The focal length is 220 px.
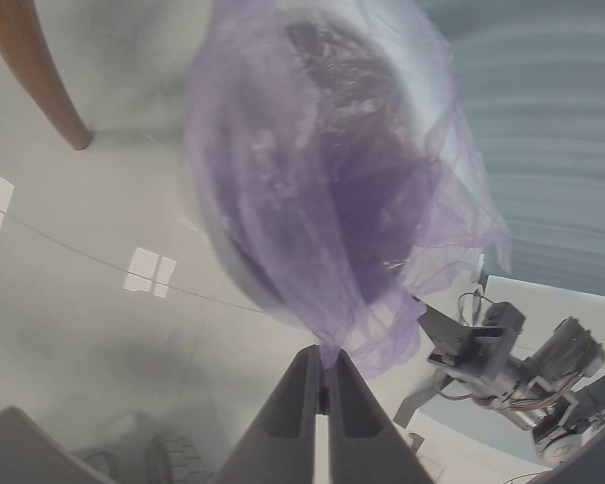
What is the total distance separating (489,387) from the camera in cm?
14.4

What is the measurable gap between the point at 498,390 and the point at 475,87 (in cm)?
79.1

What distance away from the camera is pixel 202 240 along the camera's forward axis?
32.6 cm

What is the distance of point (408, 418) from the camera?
3.019 feet

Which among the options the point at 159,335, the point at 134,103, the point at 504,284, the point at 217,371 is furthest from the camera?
the point at 504,284

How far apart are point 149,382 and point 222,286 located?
0.20 meters

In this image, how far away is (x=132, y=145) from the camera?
243 mm

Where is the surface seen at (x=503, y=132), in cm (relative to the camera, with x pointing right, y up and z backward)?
(70.0, 38.1, -55.9)

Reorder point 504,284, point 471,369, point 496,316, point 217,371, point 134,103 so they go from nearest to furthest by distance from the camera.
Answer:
point 471,369 → point 496,316 → point 134,103 → point 217,371 → point 504,284

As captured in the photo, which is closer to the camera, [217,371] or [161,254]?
[161,254]

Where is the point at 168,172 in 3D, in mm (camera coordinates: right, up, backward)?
(-187, 94, -280)

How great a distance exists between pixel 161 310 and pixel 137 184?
177mm

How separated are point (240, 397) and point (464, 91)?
3.346ft

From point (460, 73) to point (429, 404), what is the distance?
61.76 inches

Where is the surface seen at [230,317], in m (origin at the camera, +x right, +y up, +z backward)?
(-0.122, -0.127, -0.364)

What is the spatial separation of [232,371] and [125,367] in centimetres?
18.4

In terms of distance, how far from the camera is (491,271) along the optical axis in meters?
1.71

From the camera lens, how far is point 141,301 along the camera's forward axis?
0.27 meters

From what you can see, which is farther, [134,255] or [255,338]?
[255,338]

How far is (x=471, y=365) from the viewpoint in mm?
144

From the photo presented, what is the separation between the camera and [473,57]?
0.43 metres

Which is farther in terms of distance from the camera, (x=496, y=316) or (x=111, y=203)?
(x=111, y=203)

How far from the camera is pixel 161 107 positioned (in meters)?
0.26
